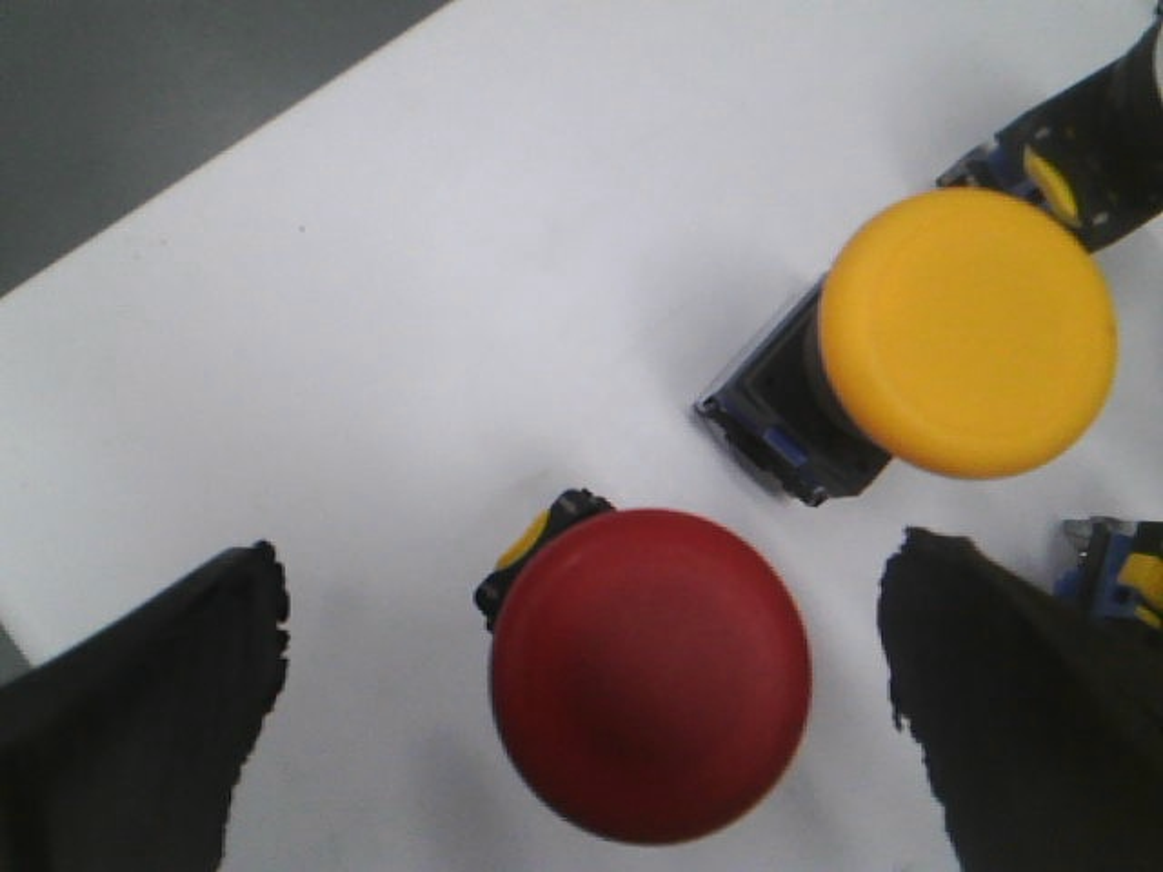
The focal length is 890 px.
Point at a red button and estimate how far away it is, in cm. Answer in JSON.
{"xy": [649, 676], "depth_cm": 10.3}
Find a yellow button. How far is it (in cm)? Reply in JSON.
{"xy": [965, 333], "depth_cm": 11.2}
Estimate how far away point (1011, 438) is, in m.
0.11
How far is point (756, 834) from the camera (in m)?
0.17
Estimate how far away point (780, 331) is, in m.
0.15
